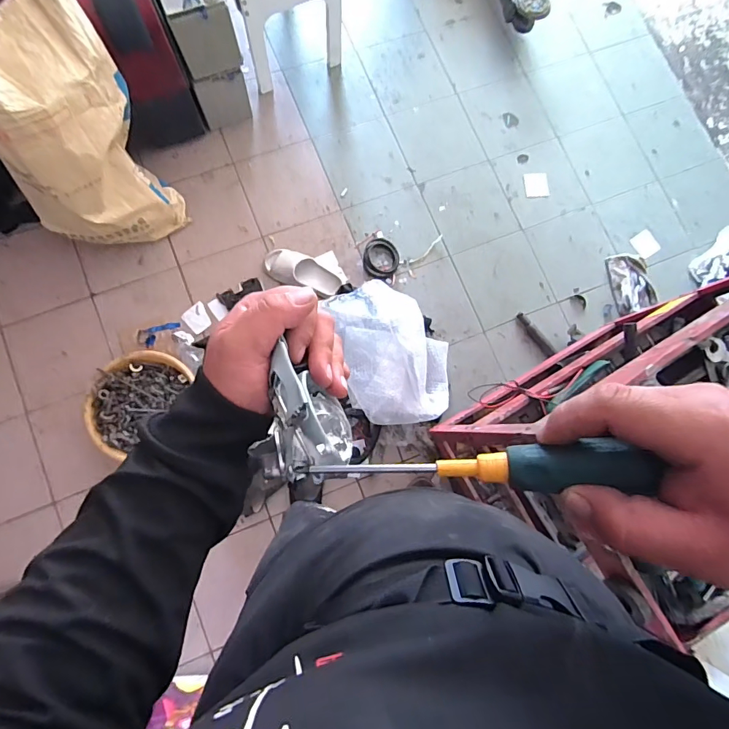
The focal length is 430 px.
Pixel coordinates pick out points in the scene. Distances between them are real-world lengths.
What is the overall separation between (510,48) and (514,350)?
121.6cm

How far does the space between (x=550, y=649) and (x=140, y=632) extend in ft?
0.808

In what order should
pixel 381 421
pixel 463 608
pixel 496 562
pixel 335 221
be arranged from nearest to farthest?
pixel 463 608 < pixel 496 562 < pixel 381 421 < pixel 335 221

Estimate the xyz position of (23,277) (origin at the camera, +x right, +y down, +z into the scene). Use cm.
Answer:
(-114.0, -29.0, 142.8)

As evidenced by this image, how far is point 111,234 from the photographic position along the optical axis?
4.400 ft

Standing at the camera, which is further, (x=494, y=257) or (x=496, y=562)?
(x=494, y=257)

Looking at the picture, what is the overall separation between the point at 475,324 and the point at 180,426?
1319 mm

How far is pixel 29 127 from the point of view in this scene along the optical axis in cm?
98.3

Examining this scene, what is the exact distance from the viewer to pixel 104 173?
3.950ft

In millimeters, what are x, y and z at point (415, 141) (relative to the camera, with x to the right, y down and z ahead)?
(190, -837, 1604)

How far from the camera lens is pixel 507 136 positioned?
64.44 inches

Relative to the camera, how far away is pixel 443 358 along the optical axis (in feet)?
4.736

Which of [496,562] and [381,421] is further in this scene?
[381,421]

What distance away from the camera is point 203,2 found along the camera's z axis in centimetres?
114.1

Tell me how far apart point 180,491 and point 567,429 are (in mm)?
249

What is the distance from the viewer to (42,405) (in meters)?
1.354

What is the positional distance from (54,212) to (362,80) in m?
1.144

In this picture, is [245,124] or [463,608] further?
[245,124]

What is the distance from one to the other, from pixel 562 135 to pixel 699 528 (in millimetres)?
1810

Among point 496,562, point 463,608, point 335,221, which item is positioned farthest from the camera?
point 335,221

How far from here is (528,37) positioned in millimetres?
1692

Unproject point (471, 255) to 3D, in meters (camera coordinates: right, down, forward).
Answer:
(0.386, -0.392, 1.541)

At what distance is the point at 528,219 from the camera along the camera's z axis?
5.201ft
